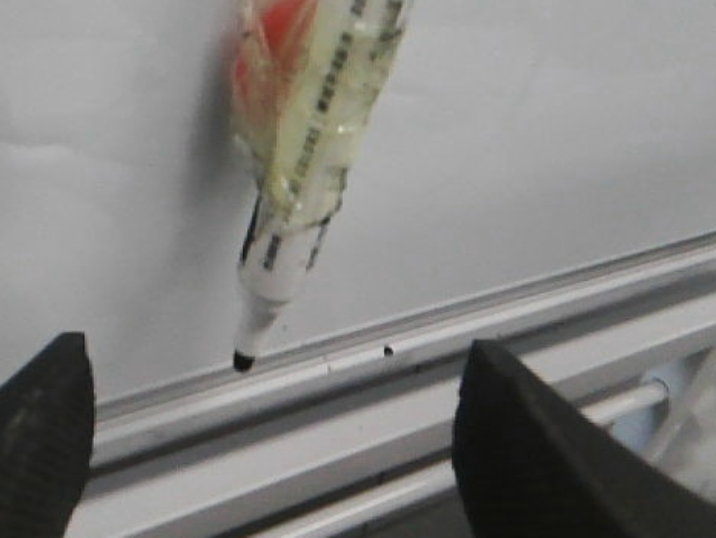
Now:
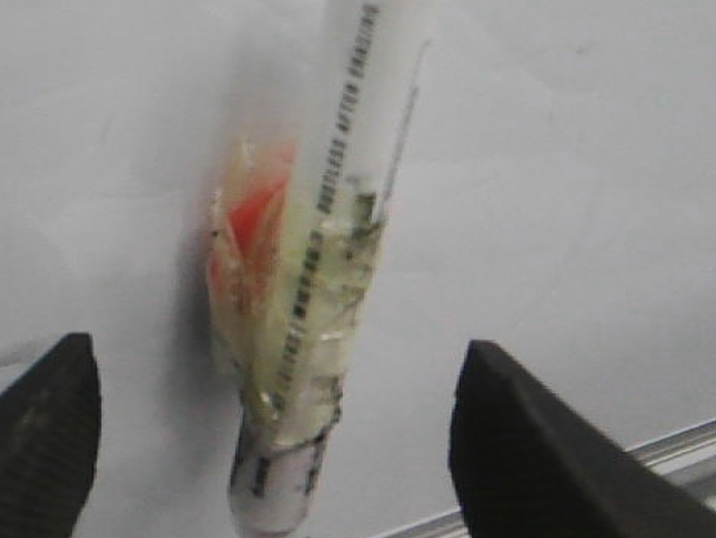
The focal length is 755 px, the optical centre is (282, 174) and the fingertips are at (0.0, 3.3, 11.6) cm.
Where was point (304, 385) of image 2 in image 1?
[319, 172]
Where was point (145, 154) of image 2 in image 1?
out of view
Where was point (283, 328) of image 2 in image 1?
[305, 121]
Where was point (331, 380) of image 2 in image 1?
[341, 170]
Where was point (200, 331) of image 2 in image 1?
[218, 130]
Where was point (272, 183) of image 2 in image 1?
out of view
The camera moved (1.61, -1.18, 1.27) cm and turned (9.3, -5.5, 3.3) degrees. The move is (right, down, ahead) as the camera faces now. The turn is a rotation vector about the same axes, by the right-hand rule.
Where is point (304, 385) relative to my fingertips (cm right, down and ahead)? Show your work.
In image 1: (319, 172)
Lens distortion: small
Without the rotation = (319, 172) rotated by (-9.3, 5.5, -3.3) degrees = (397, 292)
Disparity in x = 397 - 304 = 93 px
Pixels from centre = 397 - 282 = 115 px
Depth = (focal length · move right - pixels from centre · move ahead) / disparity = (755 · 1.61 - 115 · 1.27) / 93 = (1215.55 - 146.05) / 93 = 1069.5 / 93 = 11.5 cm
Right of the camera = (x - centre x) · depth / focal length = (304 - 282) · 11.5 / 755 = 0.3 cm
Down from the camera = (y - centre y) · depth / focal length = (385 - 174) · 11.5 / 755 = 3.2 cm
From the fingertips = (right, down, depth) - fingertips = (0.3, 3.2, 11.5) - (0.0, 3.3, 11.6) = (0.3, -0.1, -0.1) cm
Is that point where the fingertips would close? yes
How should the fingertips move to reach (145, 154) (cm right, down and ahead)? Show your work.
In image 1: out of view, so can't triangulate
Estimated depth ≈ 11.4 cm
Right of the camera = (x - centre x) · depth / focal length = (145 - 282) · 11.4 / 755 = -2.1 cm
Down from the camera = (y - centre y) · depth / focal length = (154 - 174) · 11.4 / 755 = -0.3 cm
From the fingertips = (right, down, depth) - fingertips = (-2.1, -0.3, 11.4) - (0.0, 3.3, 11.6) = (-2.1, -3.6, -0.2) cm
Is that point where the fingertips would close? no
